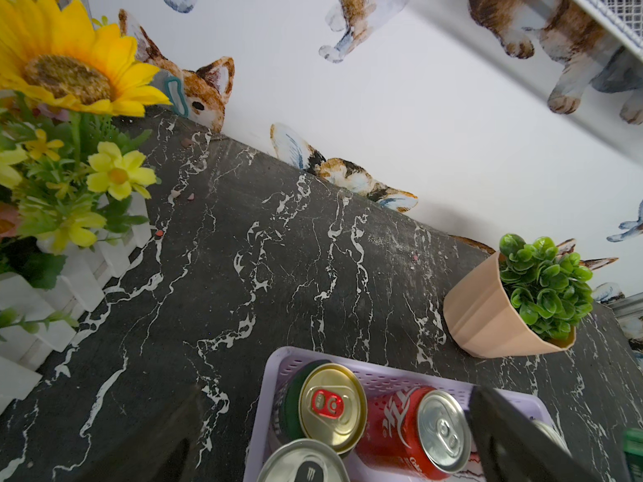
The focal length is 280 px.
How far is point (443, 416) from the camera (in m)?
0.24
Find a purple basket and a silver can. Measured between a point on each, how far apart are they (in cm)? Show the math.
Purple basket: at (379, 379), depth ≈ 26.7 cm
Silver can: at (302, 470), depth ≈ 15.9 cm
Offset in the image plane ≈ 6.0 cm
Depth offset = 26.7 - 15.9 = 10.8 cm
Total distance = √(offset in the image plane² + depth offset²) = √(6.0² + 10.8²) = 12.4 cm
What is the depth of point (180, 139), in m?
0.40
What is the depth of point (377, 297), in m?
0.41
